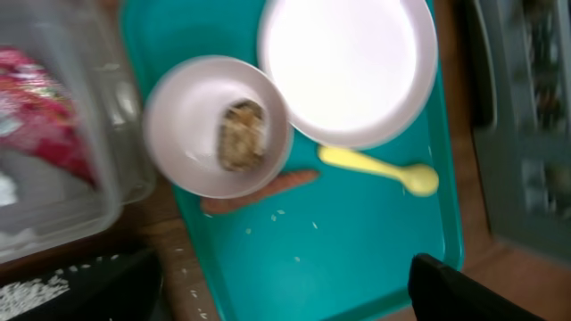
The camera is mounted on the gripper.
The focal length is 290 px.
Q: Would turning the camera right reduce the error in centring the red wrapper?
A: no
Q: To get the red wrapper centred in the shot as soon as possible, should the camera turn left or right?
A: left
